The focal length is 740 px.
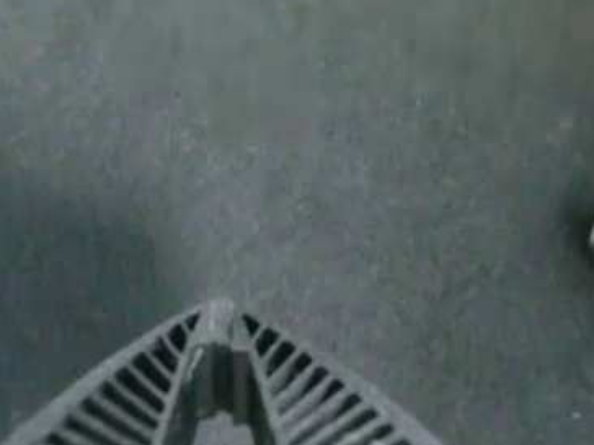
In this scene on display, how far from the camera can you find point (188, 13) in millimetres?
179

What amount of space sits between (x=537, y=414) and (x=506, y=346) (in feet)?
0.052

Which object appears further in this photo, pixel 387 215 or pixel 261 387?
pixel 387 215

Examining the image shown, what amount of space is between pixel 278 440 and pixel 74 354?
0.078 meters

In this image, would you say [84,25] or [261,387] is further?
[84,25]

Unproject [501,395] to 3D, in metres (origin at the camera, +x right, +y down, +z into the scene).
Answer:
(0.045, 0.038, 0.163)

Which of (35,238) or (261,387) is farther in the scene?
(35,238)

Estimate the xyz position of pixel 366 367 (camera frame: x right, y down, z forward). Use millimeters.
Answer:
(15, 32, 162)

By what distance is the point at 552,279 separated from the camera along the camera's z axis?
0.172 m

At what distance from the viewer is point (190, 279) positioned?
16.3 centimetres

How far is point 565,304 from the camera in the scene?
0.559 feet

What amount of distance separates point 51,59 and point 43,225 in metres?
0.040

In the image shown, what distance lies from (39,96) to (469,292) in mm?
108

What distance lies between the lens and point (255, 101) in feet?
0.577

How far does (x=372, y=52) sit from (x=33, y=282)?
96 millimetres

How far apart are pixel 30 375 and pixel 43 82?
0.067 meters

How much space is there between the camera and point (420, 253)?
0.170 m

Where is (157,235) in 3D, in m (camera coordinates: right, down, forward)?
(-0.031, 0.003, 0.165)

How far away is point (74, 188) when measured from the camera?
166 millimetres

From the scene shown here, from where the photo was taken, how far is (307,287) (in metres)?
0.165

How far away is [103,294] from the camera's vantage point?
6.30 inches
